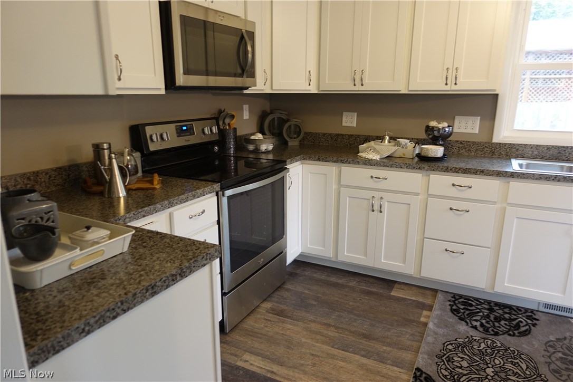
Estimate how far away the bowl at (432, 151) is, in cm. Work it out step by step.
Opposite edges: (419, 150), (444, 152)
Real size ≈ 17.1 cm
Size in pixels = √((444 − 419)² + (152 − 150)²) = 25 px
Focal length ≈ 380 px
Distance = focal length × real size / size in pixels = 380 × 17.1 / 25 = 259.9 cm
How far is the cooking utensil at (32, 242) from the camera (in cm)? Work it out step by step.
Opposite edges: (11, 236), (60, 236)
Real size ≈ 12.8 cm
Size in pixels = 60 − 11 = 49 px
Distance = focal length × real size / size in pixels = 380 × 12.8 / 49 = 99.3 cm
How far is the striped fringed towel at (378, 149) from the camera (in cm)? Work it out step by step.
Opposite edges: (358, 146), (395, 151)
Real size ≈ 27.3 cm
Size in pixels = √((395 − 358)² + (151 − 146)²) = 37 px
Distance = focal length × real size / size in pixels = 380 × 27.3 / 37 = 280.4 cm
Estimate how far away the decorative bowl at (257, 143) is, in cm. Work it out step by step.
Opposite edges: (243, 145), (276, 142)
Real size ≈ 27.2 cm
Size in pixels = √((276 − 243)² + (145 − 142)²) = 33 px
Distance = focal length × real size / size in pixels = 380 × 27.2 / 33 = 313.2 cm
